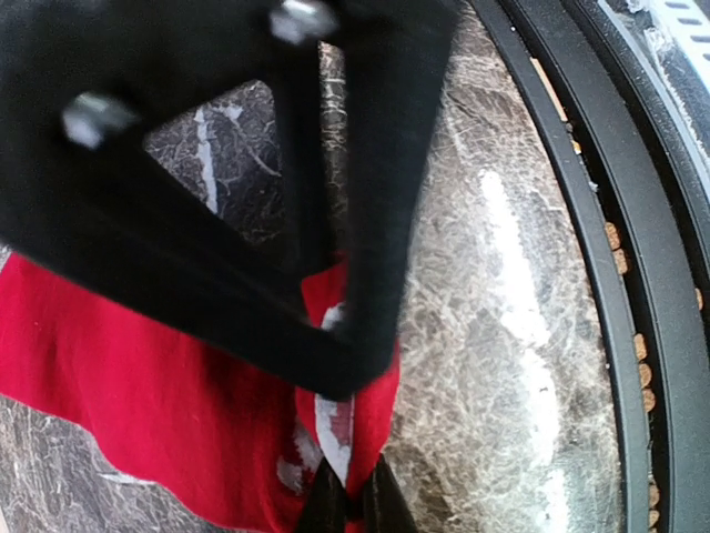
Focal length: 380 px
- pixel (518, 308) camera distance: 0.099 m
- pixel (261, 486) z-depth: 0.091 m
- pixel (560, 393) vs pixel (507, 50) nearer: pixel (560, 393)
